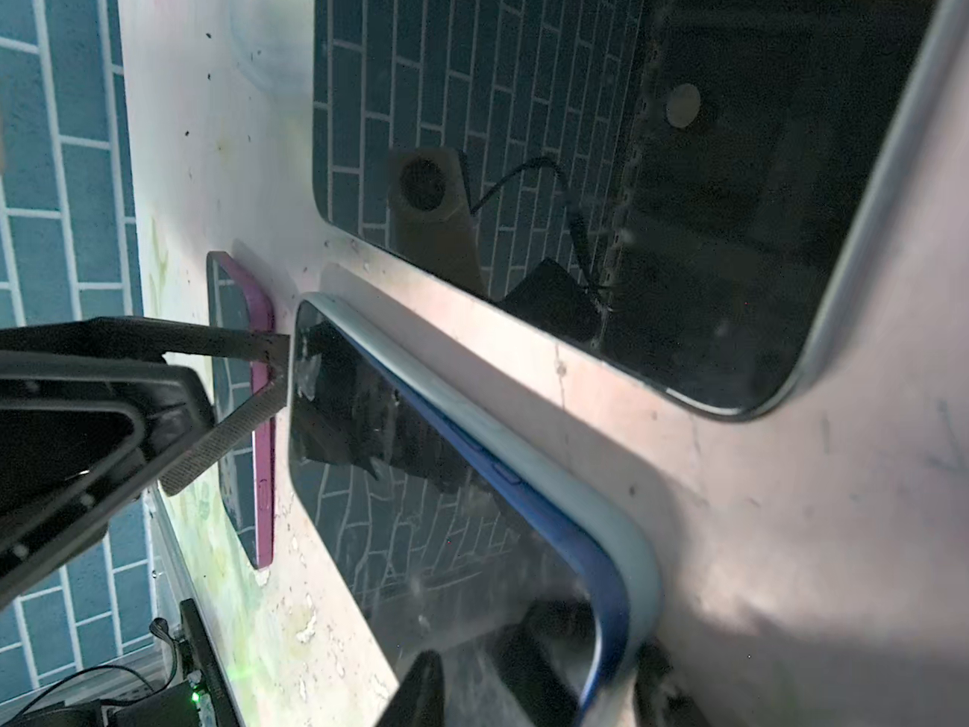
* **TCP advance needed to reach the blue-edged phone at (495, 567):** 16 mm
